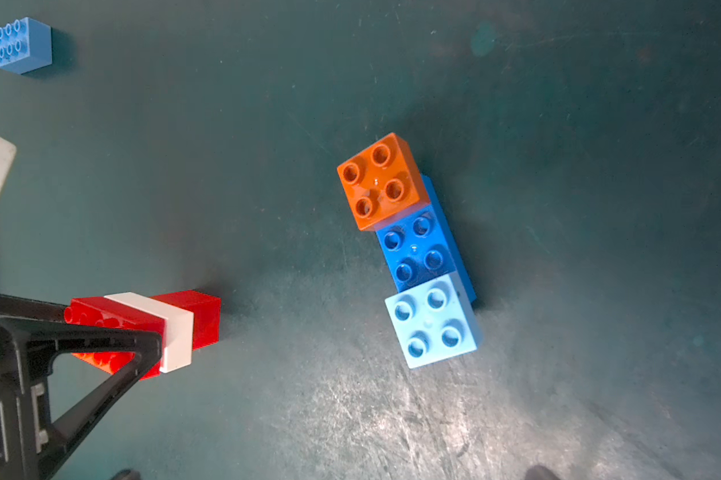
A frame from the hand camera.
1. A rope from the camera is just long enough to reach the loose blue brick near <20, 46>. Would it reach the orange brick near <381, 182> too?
yes
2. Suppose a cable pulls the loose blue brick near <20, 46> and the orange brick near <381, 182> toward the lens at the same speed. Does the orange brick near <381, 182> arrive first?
yes
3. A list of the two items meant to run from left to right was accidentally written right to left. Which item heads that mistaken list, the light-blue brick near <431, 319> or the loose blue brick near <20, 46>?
the light-blue brick
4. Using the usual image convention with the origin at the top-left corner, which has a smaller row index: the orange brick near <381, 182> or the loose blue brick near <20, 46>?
the loose blue brick
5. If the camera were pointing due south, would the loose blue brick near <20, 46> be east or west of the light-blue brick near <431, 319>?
east
